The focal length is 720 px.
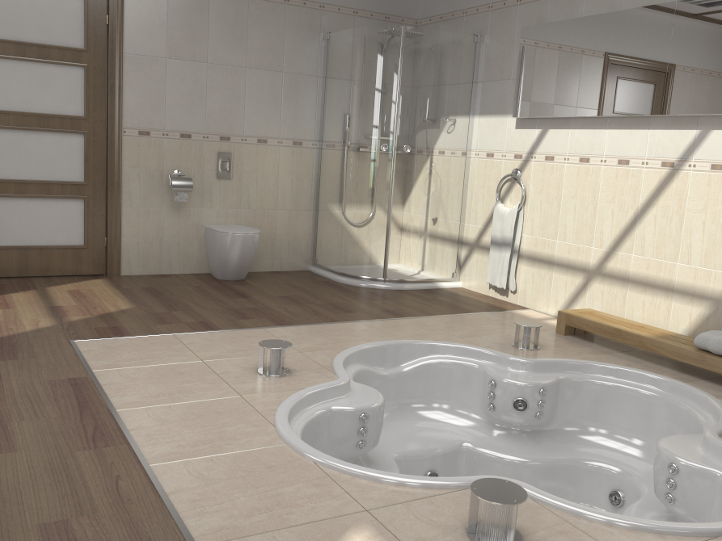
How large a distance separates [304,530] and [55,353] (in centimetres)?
188

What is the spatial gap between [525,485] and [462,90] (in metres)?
3.76

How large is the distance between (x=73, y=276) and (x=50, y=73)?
54.9 inches

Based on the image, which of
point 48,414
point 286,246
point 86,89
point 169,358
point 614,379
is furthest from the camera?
point 286,246

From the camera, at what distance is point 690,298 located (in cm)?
394

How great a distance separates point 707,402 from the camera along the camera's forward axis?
3.22 metres

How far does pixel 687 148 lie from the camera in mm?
3932

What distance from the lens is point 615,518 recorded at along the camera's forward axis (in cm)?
204

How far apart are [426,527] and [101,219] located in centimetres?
388

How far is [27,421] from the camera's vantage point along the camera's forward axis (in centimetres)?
246

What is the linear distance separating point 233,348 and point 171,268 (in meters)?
2.06

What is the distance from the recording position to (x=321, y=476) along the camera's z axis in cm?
221

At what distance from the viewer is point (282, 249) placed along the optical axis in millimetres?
5822

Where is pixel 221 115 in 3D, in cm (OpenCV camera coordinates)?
(-105, -117, 538)

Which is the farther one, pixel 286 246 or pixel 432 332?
pixel 286 246

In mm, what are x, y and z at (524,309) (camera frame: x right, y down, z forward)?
(1120, 269, 4950)

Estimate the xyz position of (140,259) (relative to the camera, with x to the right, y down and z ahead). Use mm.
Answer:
(-1630, -81, 5257)

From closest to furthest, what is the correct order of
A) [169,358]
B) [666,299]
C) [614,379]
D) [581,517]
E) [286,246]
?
[581,517] < [169,358] < [614,379] < [666,299] < [286,246]

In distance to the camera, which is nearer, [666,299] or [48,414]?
[48,414]

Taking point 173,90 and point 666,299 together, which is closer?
point 666,299

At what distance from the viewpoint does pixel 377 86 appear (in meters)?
5.21

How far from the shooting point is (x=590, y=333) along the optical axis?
4.39 meters

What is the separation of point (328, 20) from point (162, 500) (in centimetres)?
453
